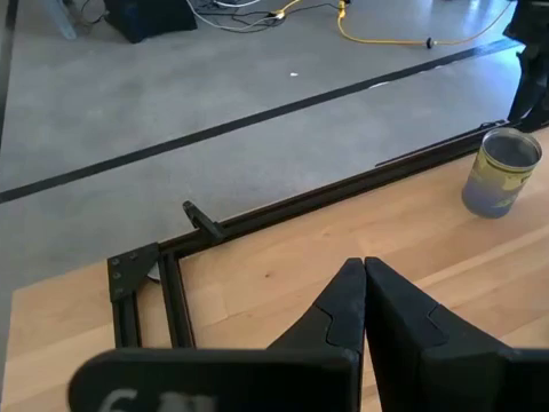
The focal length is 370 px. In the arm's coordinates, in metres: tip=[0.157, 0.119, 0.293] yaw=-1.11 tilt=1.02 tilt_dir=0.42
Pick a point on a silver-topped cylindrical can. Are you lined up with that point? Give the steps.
Silver-topped cylindrical can: pixel (510, 152)
Going straight down, the gripper lands: below the picture
Gap right in the picture: about 0.225 m
Gap up in the picture: about 0.278 m
Picture right, in the arm's axes = (cos(yaw), sin(yaw)) = (cos(-1.11), sin(-1.11)) = (0.445, -0.896)
Picture up, in the arm's axes = (-sin(yaw), cos(yaw)) = (0.896, 0.445)
Move = gap right * picture right + gap up * picture up = 0.225 * (0.445, -0.896) + 0.278 * (0.896, 0.445) = (0.349, -0.078) m
Goal = tip + move = (0.157, 0.119) + (0.349, -0.078) = (0.506, 0.041) m
Distance to move = sqrt(0.349^2 + (-0.078)^2) = 0.358 m
Lined up (within 0.02 m)? 0.358 >= 0.02, so no
